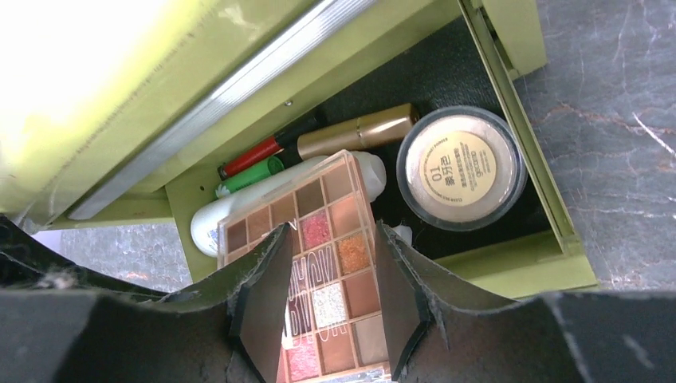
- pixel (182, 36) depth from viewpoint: 8.7 centimetres
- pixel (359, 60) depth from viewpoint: 19.8 centimetres
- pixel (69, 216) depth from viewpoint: 20.8 centimetres
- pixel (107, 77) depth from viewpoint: 9.9 centimetres
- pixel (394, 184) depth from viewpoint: 21.1 centimetres
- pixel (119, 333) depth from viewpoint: 3.6 centimetres
